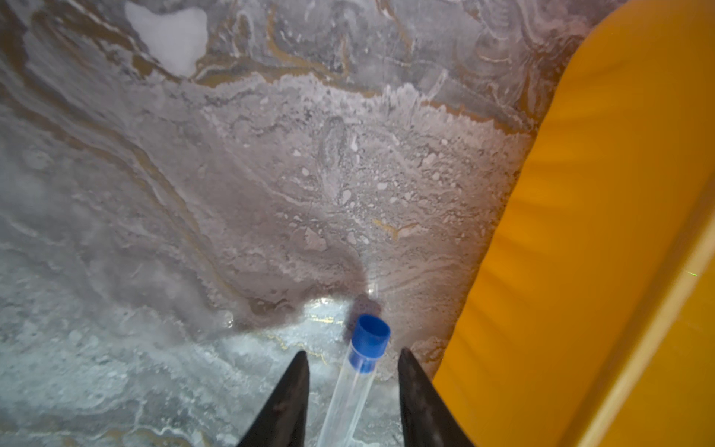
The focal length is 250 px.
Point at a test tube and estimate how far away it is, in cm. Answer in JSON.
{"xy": [371, 334], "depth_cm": 10.5}
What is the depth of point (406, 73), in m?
0.094
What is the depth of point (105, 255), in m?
0.086
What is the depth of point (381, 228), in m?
0.107
